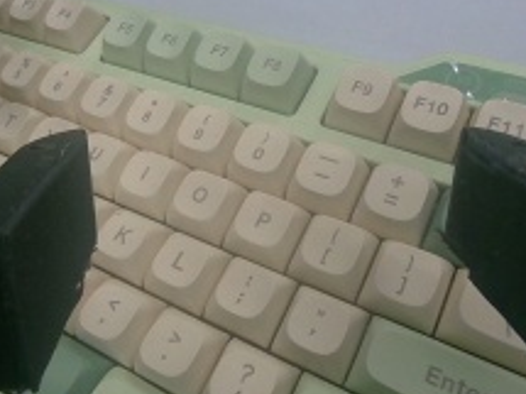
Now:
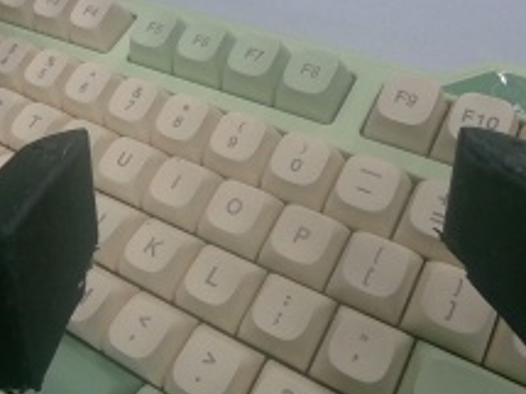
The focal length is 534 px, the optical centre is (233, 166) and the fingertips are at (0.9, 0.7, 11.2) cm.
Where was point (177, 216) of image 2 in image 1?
[147, 206]
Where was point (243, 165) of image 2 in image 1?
[208, 155]
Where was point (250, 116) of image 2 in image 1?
[216, 109]
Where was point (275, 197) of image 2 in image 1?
[239, 184]
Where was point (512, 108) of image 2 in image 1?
[462, 95]
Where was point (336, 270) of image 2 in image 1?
[296, 252]
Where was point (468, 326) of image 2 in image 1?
[418, 299]
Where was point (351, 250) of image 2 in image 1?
[310, 232]
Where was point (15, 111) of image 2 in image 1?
out of view
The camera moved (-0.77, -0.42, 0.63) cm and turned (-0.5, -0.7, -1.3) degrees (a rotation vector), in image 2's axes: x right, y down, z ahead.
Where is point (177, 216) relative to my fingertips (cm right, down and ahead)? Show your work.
Match in image 1: (147, 206)
Lens distortion: small
With the camera's turn undone = (147, 206) rotated by (0.5, 0.7, 1.3) degrees = (153, 199)
Shift in x = 153 - 177 = -24 px
Pixels from centre = 153 - 233 = -80 px
Depth = (focal length × move right - pixels from centre × move ahead) / shift = (534 × (-0.77) - (-80) × 0.63) / (-24) = (-411.18 - (-50.4)) / (-24) = -360.78 / (-24) = 15.0 cm
Right of the camera = (x - centre x) × depth / focal length = (177 - 233) × 15.0 / 534 = -1.6 cm
Down from the camera = (y - centre y) × depth / focal length = (216 - 166) × 15.0 / 534 = 1.4 cm
Offset = (right, down, depth) - fingertips = (-1.6, 1.4, 15.0) - (0.9, 0.7, 11.2) = (-2.5, 0.7, 3.8) cm
If I closed now, would that point be between the fingertips? no
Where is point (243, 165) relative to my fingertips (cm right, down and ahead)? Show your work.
Match in image 1: (208, 155)
Lens distortion: small
With the camera's turn undone = (208, 155) rotated by (0.5, 0.7, 1.3) degrees = (215, 150)
Shift in x = 215 - 243 = -28 px
Pixels from centre = 215 - 233 = -18 px
Depth = (focal length × move right - pixels from centre × move ahead) / shift = (534 × (-0.77) - (-18) × 0.63) / (-28) = (-411.18 - (-11.34)) / (-28) = -399.84 / (-28) = 14.3 cm
Right of the camera = (x - centre x) × depth / focal length = (243 - 233) × 14.3 / 534 = 0.3 cm
Down from the camera = (y - centre y) × depth / focal length = (165 - 166) × 14.3 / 534 = 0.0 cm
Offset = (right, down, depth) - fingertips = (0.3, 0.0, 14.3) - (0.9, 0.7, 11.2) = (-0.6, -0.7, 3.1) cm
If I closed now, would that point be between the fingertips? no
